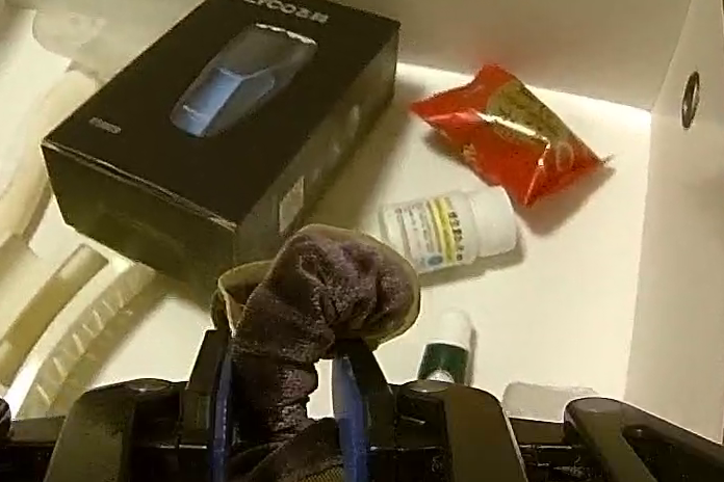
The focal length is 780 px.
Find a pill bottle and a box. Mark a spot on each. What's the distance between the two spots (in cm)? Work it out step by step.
Pill bottle: at (443, 233), depth ≈ 27.1 cm
Box: at (207, 148), depth ≈ 25.2 cm
Difference in the image plane ≈ 8.6 cm
Depth difference = 27.1 - 25.2 = 1.9 cm
Distance = sqrt(difference in the image plane^2 + depth difference^2) = sqrt(8.6^2 + 1.9^2) = 8.8 cm
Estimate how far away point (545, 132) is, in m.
0.29
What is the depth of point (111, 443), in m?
0.08
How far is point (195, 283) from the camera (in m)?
0.26
